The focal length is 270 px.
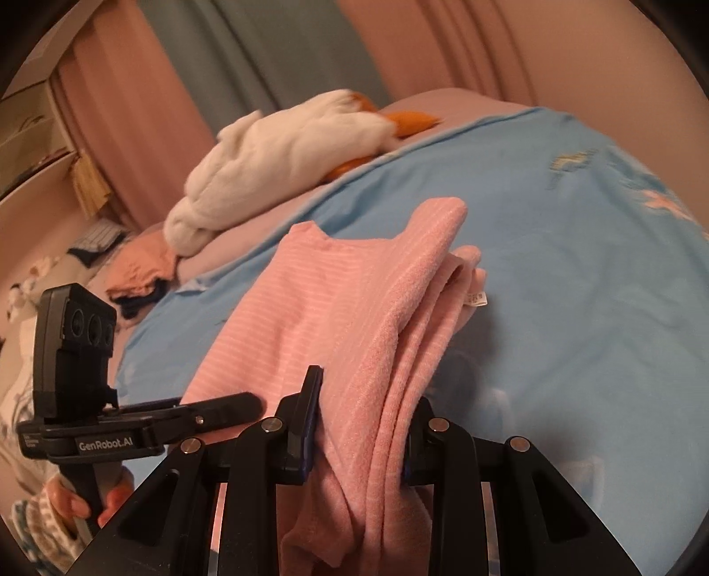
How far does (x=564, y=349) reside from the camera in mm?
171

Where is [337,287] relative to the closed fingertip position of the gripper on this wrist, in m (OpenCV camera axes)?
(-0.014, -0.047, 0.080)

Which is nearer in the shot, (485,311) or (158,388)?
(485,311)

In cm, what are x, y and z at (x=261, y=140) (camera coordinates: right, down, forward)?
(-19.9, -34.5, 48.5)

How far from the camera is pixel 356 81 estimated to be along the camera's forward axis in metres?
0.90

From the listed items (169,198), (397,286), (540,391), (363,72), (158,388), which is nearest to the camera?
(397,286)

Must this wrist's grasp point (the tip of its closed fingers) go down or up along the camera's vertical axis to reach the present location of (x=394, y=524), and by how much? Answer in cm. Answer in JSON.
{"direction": "down", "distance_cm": 3.9}

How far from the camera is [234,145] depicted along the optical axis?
46.7 cm

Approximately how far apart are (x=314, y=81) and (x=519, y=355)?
4.167ft

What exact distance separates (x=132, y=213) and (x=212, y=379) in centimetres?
161.6

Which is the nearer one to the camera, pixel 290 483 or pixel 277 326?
pixel 290 483

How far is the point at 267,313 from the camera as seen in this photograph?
0.21m

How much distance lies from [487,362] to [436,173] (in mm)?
351

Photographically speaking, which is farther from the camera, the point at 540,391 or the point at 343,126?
the point at 343,126

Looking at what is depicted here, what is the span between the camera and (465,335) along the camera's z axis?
0.23 meters

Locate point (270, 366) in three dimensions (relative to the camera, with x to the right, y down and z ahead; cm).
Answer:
(-6.4, 4.9, 19.7)

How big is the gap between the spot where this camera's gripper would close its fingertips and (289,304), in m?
0.11

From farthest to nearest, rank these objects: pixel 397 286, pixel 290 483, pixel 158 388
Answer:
pixel 158 388
pixel 397 286
pixel 290 483

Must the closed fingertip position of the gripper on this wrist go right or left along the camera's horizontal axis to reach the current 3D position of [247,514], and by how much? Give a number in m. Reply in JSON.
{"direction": "left", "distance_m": 0.025}

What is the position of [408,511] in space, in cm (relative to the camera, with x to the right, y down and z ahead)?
(1.8, 7.1, 7.1)

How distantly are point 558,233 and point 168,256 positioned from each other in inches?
34.09

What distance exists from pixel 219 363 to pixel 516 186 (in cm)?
44.2

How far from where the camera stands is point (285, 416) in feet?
0.28

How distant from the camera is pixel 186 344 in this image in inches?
17.71

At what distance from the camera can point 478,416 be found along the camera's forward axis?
175mm

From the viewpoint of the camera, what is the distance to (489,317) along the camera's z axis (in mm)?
228

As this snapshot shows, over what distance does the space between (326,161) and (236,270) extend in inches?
11.67
